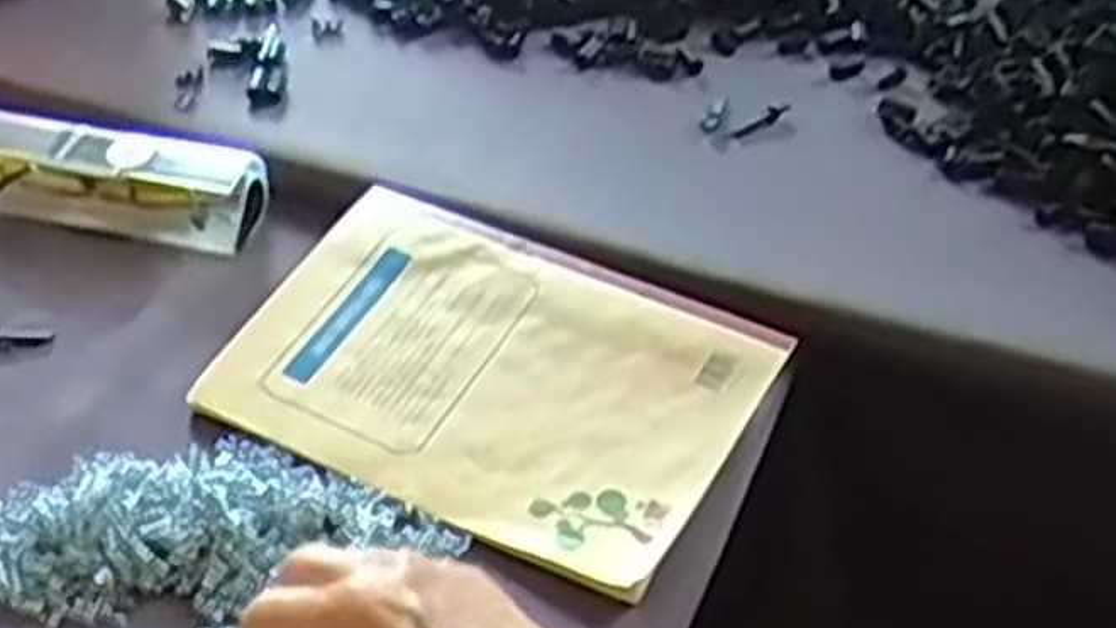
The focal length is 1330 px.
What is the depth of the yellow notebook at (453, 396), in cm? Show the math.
Opposite edges: (275, 288), (717, 478)
Actual size ≈ 19.5 cm
Size in pixels = √((717 - 275)² + (478 - 288)²) = 481 px
Distance = focal length · actual size / size in pixels = 1330 · 19.5 / 481 = 53.9 cm
